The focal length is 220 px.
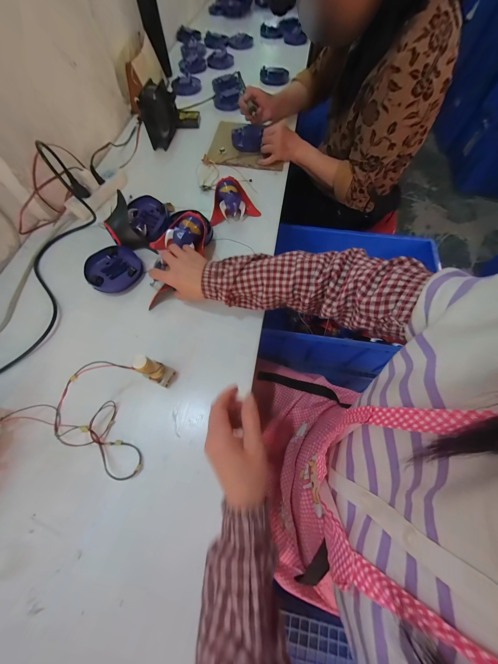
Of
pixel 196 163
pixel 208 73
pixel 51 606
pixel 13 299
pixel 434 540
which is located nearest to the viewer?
pixel 434 540

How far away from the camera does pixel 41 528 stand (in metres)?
0.319

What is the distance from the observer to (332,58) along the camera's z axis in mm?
606

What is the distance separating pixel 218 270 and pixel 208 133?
2.193ft

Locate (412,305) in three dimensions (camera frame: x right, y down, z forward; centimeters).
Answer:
(18.3, -3.0, 25.1)

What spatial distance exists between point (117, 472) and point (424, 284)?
1.585ft

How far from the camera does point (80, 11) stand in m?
0.539

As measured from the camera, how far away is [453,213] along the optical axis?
4.709 ft

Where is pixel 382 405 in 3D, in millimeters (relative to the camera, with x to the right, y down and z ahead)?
(147, 81, 248)

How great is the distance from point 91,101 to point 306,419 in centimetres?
98.1

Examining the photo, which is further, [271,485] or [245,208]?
[245,208]

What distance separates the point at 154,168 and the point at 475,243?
6.098 ft

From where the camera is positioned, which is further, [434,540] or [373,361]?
[373,361]

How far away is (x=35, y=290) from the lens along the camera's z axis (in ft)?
1.545

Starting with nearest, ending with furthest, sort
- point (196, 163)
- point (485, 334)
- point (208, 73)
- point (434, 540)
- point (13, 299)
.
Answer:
1. point (434, 540)
2. point (485, 334)
3. point (13, 299)
4. point (196, 163)
5. point (208, 73)

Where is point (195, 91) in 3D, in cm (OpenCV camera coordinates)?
(-19.1, -85.4, 79.9)

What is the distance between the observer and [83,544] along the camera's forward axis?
0.328 metres

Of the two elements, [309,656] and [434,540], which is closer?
[434,540]

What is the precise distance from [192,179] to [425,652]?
96.2 centimetres

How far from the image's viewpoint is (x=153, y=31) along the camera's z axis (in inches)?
29.52

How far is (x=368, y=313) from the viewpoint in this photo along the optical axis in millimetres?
291

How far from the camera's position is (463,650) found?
126mm

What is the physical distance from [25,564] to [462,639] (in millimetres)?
478
